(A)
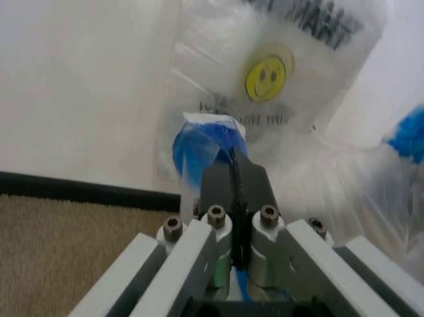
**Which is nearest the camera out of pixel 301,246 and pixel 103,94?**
pixel 301,246

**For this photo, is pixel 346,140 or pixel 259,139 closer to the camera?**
pixel 259,139

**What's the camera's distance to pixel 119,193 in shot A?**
50.8 cm

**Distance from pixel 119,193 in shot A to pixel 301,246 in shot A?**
50.6 cm

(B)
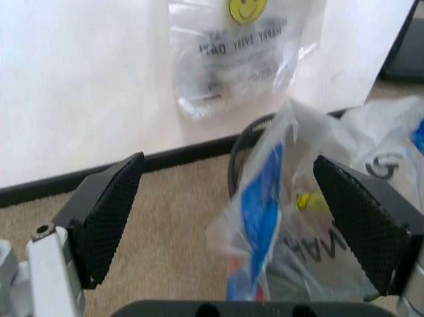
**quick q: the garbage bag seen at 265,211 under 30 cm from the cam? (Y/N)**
Y

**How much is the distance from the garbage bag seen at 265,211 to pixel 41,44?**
45.9 cm

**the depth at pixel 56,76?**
43.5 cm

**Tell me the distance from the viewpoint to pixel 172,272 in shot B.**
49.8 cm

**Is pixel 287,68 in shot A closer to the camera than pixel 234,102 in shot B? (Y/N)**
Y

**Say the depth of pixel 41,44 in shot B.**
39.8 cm

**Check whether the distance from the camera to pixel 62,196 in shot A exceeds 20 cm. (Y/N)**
Y

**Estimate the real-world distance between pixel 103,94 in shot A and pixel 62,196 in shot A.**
23.4 cm

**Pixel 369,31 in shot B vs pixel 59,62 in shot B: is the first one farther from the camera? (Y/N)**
Y

